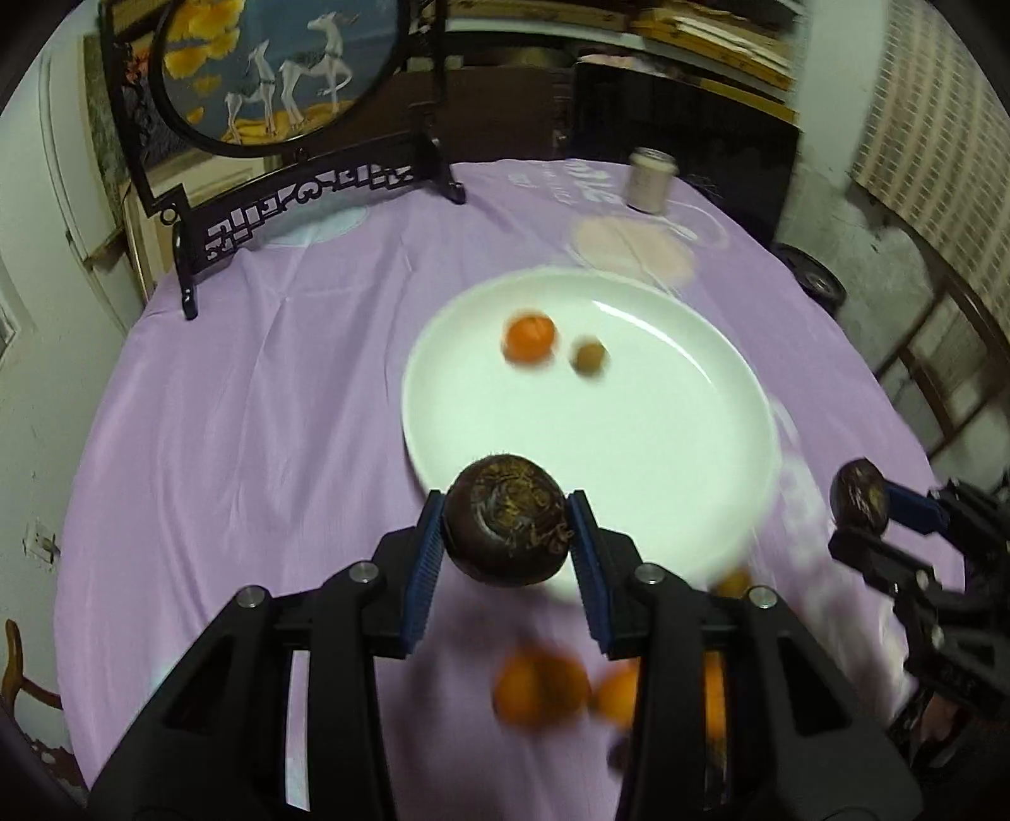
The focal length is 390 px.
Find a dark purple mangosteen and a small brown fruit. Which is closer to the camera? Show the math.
Dark purple mangosteen: at (505, 528), depth ≈ 10.0 cm
Small brown fruit: at (588, 359), depth ≈ 27.0 cm
Compare the depths: 10.0 < 27.0
Closer to the camera: dark purple mangosteen
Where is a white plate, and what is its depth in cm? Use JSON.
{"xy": [695, 455], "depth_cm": 24.3}
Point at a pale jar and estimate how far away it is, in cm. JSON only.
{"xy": [651, 180], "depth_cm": 44.8}
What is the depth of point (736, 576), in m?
0.179
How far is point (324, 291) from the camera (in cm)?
34.3
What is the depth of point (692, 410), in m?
0.266
